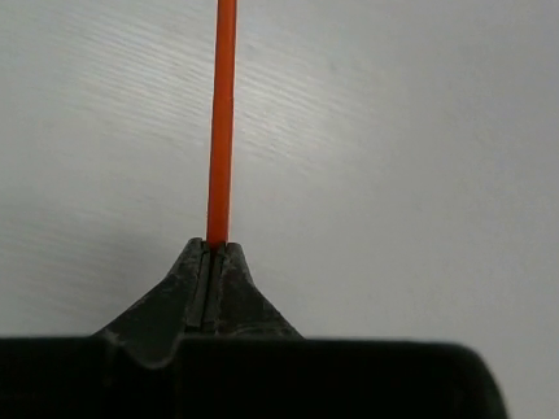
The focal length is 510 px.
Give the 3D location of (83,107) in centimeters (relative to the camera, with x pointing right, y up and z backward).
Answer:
(-9.9, 5.2, -24.9)

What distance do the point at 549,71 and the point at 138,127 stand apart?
232 millimetres

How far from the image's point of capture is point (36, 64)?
243mm

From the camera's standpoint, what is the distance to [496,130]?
0.967ft

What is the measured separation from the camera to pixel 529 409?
12.23 inches

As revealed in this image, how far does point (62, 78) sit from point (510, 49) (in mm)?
244

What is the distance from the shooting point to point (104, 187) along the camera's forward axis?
253 millimetres

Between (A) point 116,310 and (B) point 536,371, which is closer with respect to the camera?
(A) point 116,310

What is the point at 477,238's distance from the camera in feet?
0.974

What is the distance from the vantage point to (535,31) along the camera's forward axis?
0.295 metres

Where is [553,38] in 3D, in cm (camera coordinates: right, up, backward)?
(15.5, 9.7, -29.8)

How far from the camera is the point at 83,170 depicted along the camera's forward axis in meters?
0.251

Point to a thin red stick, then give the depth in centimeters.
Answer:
[222, 60], 26.0 centimeters

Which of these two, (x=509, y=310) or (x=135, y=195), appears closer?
(x=135, y=195)

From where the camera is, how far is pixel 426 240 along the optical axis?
29.1 centimetres

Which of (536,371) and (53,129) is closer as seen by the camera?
(53,129)

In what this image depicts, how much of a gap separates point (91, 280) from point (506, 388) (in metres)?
0.242

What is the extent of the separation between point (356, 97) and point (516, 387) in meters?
0.191
